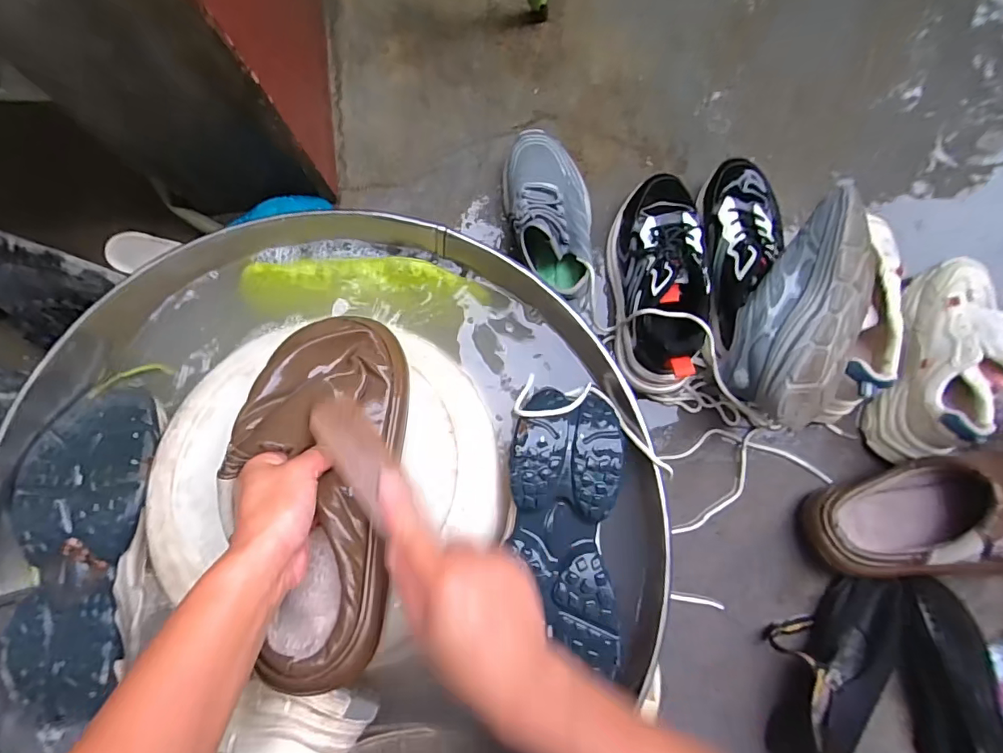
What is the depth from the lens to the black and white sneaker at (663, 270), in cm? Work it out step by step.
Opposite edges: (652, 175), (674, 391)
Real size parallel to the image plane ≈ 26.1 cm
Size in pixels = √((674 - 652)² + (391 - 175)²) = 217 px
Focal length ≈ 480 px
Distance = focal length × real size / size in pixels = 480 × 26.1 / 217 = 57.7 cm
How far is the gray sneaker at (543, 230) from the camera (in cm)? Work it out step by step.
Opposite edges: (544, 132), (550, 288)
Real size parallel to the image plane ≈ 19.3 cm
Size in pixels = √((550 - 544)² + (288 - 132)²) = 156 px
Distance = focal length × real size / size in pixels = 480 × 19.3 / 156 = 59.4 cm
